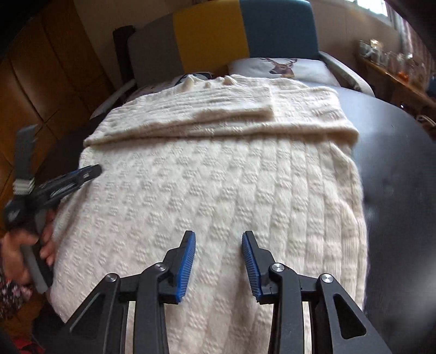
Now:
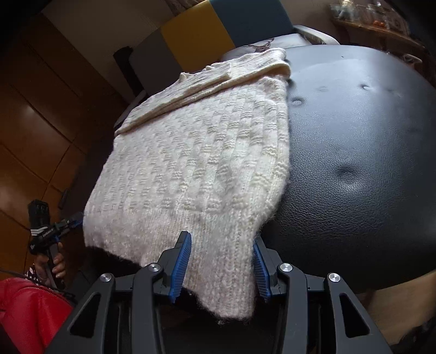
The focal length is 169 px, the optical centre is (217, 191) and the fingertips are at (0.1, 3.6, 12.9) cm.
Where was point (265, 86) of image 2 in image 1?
[334, 165]
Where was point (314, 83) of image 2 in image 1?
[377, 168]
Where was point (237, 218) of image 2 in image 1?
out of view
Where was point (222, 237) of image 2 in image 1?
out of view
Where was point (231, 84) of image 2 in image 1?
[276, 130]
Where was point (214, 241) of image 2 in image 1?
out of view
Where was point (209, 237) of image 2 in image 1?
out of view
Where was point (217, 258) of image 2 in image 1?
out of view
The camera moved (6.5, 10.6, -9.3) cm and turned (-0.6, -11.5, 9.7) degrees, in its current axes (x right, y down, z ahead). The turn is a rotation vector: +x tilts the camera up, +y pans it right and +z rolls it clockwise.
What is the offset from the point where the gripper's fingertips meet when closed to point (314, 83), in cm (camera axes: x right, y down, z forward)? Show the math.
In image 1: (377, 168)
Lens distortion: too large to triangulate
Estimated depth ~ 18.5 cm
Right of the camera ~ 14.6 cm
Down from the camera ~ -16.4 cm
Offset = (right, down, depth) - fingertips = (14.6, -16.4, 18.5) - (0.1, 3.6, 12.9) = (14.5, -20.0, 5.6) cm
Between the fingers? no
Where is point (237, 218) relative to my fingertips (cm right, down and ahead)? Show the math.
In image 1: out of view, so can't triangulate
Estimated depth ~ 12.3 cm
Right of the camera = (x - centre x) * depth / focal length = (237 - 217) * 12.3 / 169 = 1.5 cm
Down from the camera = (y - centre y) * depth / focal length = (218 - 191) * 12.3 / 169 = 2.0 cm
Offset = (right, down, depth) - fingertips = (1.5, 2.0, 12.3) - (0.1, 3.6, 12.9) = (1.4, -1.6, -0.6) cm
Between the fingers? maybe
